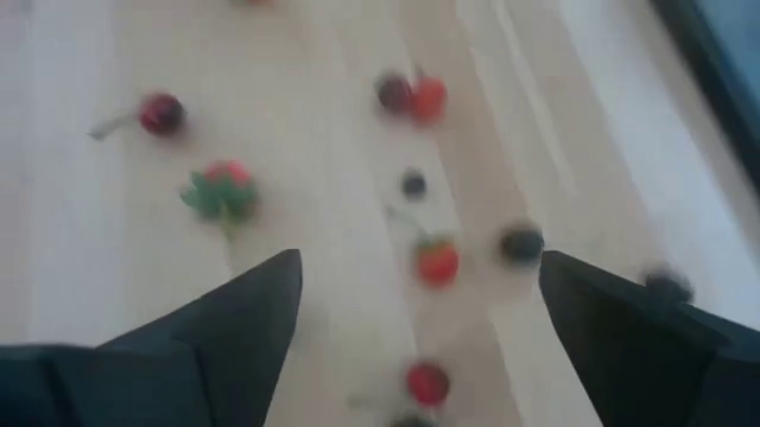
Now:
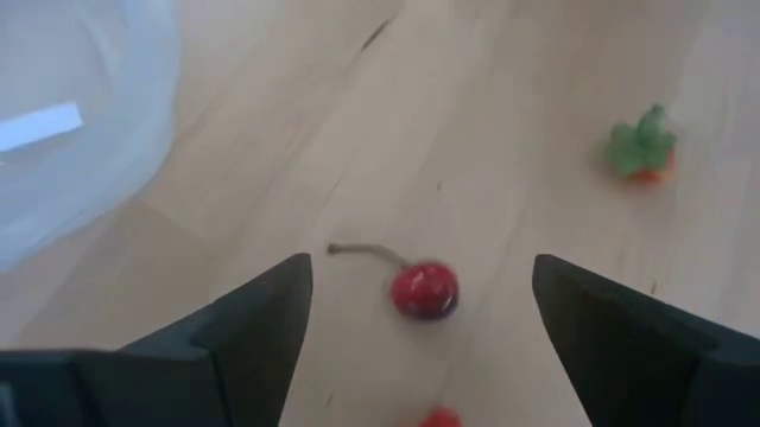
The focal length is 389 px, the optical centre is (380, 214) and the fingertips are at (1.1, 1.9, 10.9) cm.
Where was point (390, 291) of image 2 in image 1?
[136, 118]
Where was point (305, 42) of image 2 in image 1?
out of view
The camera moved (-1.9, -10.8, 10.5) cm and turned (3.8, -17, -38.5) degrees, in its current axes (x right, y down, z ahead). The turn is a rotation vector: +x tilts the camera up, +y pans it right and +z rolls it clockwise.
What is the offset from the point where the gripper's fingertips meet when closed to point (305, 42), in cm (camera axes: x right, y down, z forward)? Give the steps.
In image 1: out of view, so can't triangulate
Depth by eye ≈ 18.0 cm
Right of the camera = (x - centre x) × depth / focal length = (305 - 380) × 18.0 / 389 = -3.5 cm
Down from the camera = (y - centre y) × depth / focal length = (42 - 214) × 18.0 / 389 = -8.0 cm
From the fingertips = (right, down, depth) - fingertips = (-3.5, -8.0, 18.0) - (1.1, 1.9, 10.9) = (-4.6, -9.9, 7.1) cm
Between the fingers? no
